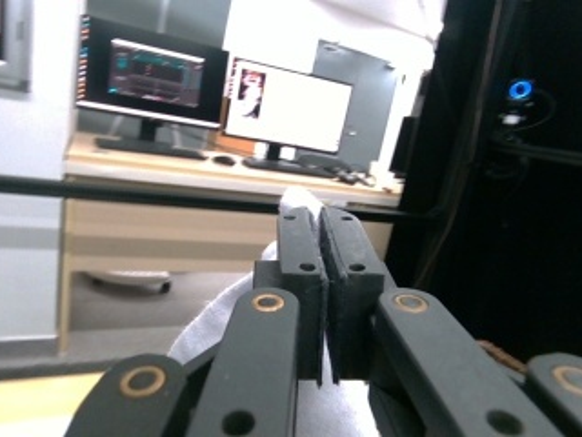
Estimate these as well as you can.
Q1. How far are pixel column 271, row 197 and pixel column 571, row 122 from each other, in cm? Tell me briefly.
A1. The Euclidean distance from pixel column 271, row 197 to pixel column 571, row 122 measures 104.0 cm.

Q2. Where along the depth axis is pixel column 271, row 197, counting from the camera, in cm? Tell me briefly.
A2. Seen from the camera, pixel column 271, row 197 lies at a depth of 142.3 cm.

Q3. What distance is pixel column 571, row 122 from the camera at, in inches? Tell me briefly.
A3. In camera coordinates, pixel column 571, row 122 has a depth of 53.3 in.

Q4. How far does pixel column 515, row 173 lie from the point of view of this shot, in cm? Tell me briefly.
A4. The camera is separated from pixel column 515, row 173 by 152.1 cm.

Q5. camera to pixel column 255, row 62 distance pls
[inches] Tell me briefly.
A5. Pixel column 255, row 62 lies at roughly 70.7 in from the camera.

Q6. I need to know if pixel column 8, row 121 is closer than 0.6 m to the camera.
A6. Nope.

